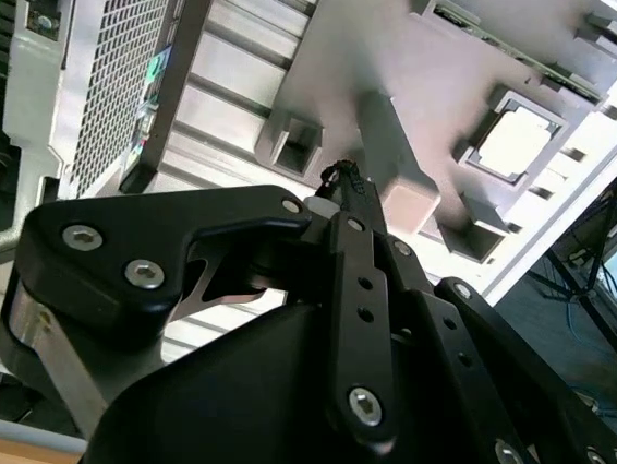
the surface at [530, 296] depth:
152.8cm
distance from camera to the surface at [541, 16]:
28.1cm
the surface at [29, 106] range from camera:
15.5cm
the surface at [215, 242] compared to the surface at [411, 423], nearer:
The surface at [411, 423]
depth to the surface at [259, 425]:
6.4cm
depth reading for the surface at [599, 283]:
117.5cm
